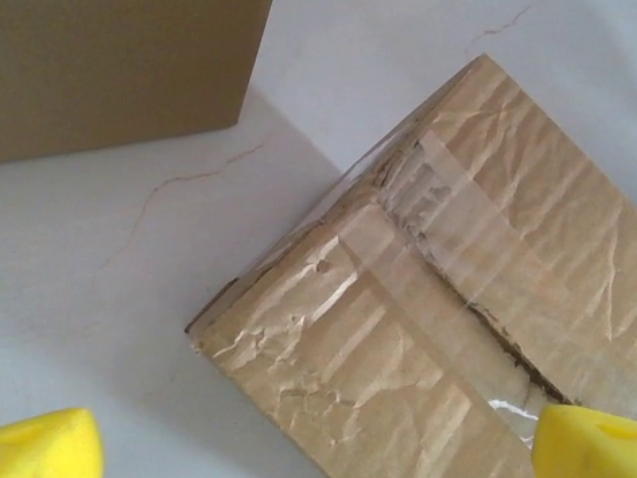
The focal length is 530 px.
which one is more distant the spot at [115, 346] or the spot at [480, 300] the spot at [115, 346]
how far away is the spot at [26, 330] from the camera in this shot 0.268 m
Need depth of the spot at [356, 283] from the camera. 0.151 m
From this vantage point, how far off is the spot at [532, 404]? 0.162 m
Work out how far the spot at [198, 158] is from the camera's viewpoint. 0.306 m
